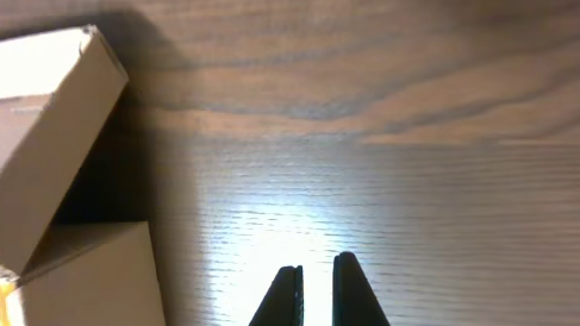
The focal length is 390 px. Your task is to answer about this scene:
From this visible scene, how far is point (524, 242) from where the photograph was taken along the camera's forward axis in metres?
0.210

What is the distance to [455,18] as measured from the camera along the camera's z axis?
20.2 cm

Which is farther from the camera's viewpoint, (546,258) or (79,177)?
(79,177)

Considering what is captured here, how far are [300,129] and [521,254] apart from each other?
0.473 ft

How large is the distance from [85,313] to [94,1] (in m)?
0.195

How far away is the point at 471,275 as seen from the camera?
0.727 feet

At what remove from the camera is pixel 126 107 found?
10.41 inches

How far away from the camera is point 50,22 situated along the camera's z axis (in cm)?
27.0

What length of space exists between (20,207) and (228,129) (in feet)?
0.377

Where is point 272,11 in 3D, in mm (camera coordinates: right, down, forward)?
(-10, -90, 228)

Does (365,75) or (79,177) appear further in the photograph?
(79,177)

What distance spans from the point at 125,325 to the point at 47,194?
9.9 cm

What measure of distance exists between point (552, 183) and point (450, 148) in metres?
0.056

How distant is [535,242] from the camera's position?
20.9cm

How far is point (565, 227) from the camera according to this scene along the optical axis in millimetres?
203

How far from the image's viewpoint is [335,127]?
0.229 m

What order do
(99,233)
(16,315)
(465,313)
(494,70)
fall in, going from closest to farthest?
(16,315), (494,70), (465,313), (99,233)

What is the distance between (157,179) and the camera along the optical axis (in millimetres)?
267

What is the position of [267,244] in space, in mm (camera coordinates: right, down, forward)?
(-14, 53, 253)

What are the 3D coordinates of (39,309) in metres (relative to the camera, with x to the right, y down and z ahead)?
(-0.118, 0.070, 0.188)

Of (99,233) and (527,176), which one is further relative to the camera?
(99,233)

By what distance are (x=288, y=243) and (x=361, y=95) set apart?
0.103 meters

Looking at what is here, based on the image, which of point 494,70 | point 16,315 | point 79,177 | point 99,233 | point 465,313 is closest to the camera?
point 16,315
